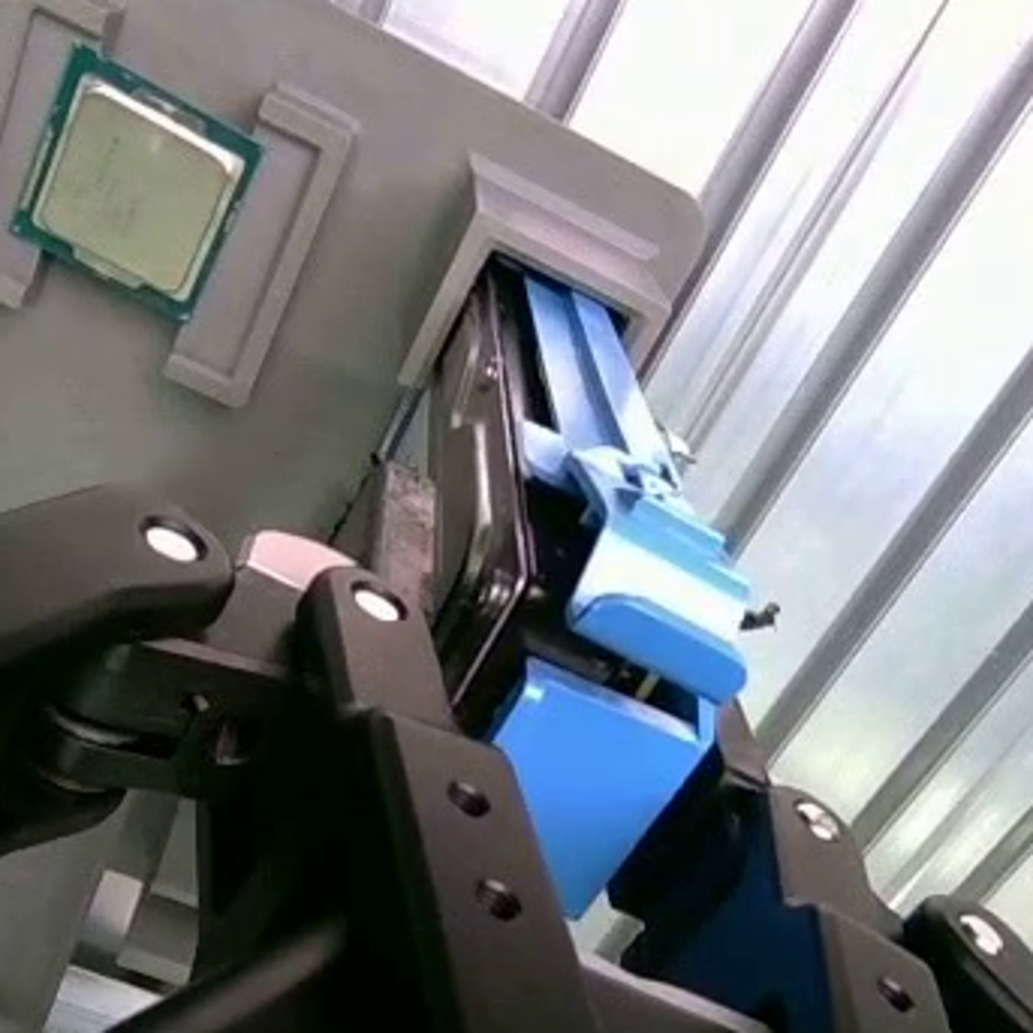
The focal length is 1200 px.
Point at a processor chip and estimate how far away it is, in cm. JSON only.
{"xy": [137, 179], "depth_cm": 22.0}
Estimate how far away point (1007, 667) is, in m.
0.293
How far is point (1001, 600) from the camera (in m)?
0.283
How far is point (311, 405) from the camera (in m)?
0.255
